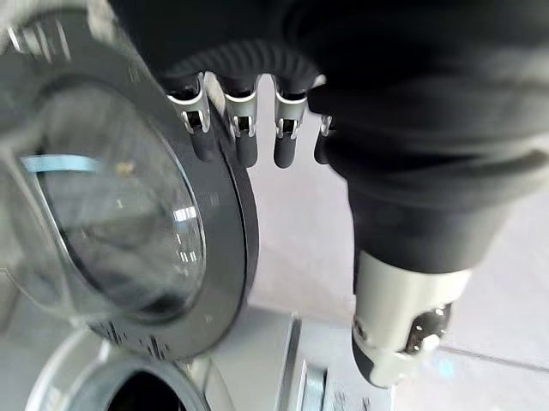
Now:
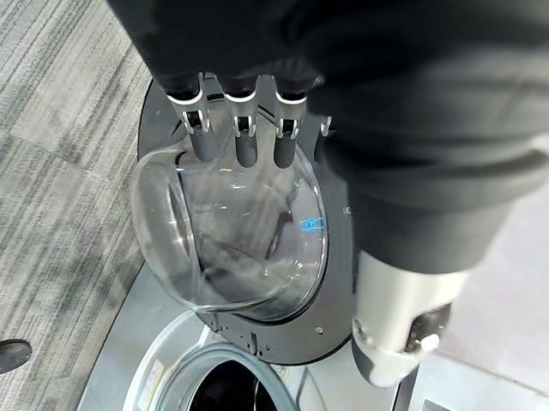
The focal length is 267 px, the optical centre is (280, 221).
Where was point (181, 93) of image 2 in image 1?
on the gripper
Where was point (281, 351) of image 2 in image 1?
[181, 346]
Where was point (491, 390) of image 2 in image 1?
hidden
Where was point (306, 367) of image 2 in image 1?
[210, 359]
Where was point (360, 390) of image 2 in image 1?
[257, 366]
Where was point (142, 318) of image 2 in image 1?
[28, 345]
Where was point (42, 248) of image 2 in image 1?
out of view
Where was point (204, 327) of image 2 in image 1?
[102, 341]
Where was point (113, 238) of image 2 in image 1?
out of view
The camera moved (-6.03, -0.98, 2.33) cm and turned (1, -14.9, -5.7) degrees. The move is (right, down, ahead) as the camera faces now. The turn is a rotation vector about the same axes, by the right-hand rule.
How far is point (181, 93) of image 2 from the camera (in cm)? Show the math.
Same point in image 1: it moves with the camera, so can't triangulate
Depth ≈ 12.2 cm
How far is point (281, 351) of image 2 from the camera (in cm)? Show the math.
Same point in image 1: (181, 346)
Lens distortion: small
Corrected for the turn = (181, 346) rotated by (-1, 14.9, 5.7) degrees = (243, 337)
Parallax in x = 243 - 281 = -38 px
Pixels from centre = 243 - 280 = -37 px
Depth = (focal length × move right - pixels from centre × move ahead) / parallax = (267 × (-6.03) - (-37) × 2.33) / (-38) = (-1610.01 - (-86.21)) / (-38) = -1523.8 / (-38) = 40.1 cm
